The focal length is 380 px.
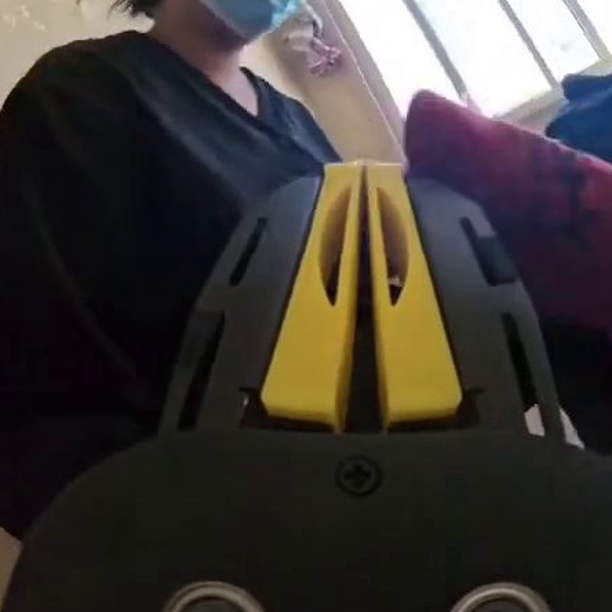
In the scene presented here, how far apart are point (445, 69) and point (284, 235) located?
2.417 metres

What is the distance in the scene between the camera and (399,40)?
6.389 ft

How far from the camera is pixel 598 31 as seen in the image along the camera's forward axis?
1.438m

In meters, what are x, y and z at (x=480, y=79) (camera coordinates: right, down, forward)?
(1.039, -1.297, 1.846)

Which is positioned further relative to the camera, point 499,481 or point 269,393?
point 269,393

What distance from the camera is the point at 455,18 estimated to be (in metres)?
1.770

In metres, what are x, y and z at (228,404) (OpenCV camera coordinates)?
(-0.014, 0.018, 0.069)

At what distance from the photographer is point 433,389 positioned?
6.7cm

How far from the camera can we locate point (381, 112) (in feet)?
6.724

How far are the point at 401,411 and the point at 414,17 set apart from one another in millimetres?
2599

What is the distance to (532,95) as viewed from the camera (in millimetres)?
1761

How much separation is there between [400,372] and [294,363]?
0.019 meters

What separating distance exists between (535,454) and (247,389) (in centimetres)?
4.8

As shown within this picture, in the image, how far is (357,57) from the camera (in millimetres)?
2005

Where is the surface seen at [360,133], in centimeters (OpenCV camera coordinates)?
(31.7, -102.2, 212.7)

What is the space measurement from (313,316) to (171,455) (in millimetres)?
37

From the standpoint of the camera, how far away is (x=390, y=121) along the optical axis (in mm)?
2068

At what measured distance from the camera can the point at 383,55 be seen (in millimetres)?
2014

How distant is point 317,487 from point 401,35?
2.585 meters
